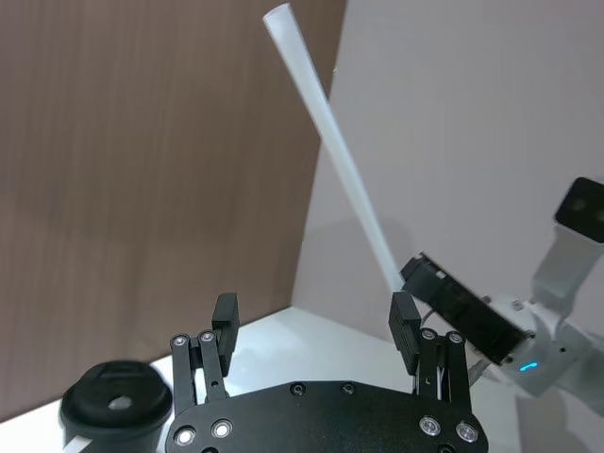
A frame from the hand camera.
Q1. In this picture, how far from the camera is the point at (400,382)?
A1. 642 mm.

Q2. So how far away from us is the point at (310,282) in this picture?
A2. 918 mm.

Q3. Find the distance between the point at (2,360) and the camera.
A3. 372 mm.

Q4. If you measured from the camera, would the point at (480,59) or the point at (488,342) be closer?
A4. The point at (488,342).

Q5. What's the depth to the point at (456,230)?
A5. 757 mm.

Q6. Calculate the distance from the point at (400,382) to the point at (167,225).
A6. 466 mm.

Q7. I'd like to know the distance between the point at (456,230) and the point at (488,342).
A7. 527 mm.

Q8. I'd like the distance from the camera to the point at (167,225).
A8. 524 mm.

